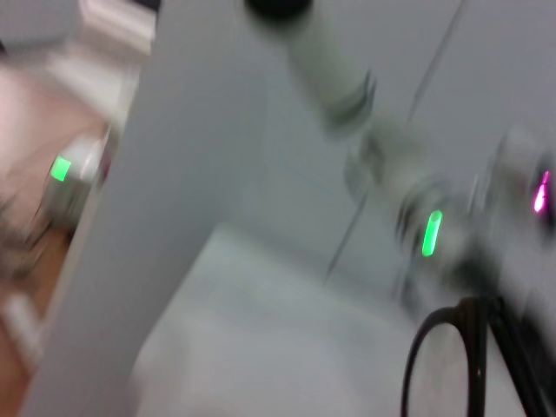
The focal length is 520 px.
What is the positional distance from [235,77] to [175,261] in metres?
0.287

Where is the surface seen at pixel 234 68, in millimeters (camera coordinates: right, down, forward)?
(-67, -191, 713)

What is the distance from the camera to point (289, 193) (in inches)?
30.47

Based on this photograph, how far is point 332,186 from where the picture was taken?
76.8 centimetres

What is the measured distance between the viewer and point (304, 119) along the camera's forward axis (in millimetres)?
739

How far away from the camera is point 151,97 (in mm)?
721

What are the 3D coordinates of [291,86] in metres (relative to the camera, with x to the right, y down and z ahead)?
(0.010, -0.169, 0.722)

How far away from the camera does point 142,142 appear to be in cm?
74.0

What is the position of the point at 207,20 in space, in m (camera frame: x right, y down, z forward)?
(-0.100, -0.247, 0.691)

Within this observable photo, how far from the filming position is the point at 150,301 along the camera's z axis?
0.809 metres

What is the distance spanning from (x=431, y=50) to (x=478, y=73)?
0.238 ft

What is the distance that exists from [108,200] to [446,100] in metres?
0.499

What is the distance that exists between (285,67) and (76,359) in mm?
556

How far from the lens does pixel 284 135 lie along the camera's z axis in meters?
0.749

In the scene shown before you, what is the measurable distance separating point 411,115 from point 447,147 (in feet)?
0.233

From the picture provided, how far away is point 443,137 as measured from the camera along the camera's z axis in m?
0.737

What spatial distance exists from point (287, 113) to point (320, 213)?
15.6cm

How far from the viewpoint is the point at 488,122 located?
740 mm
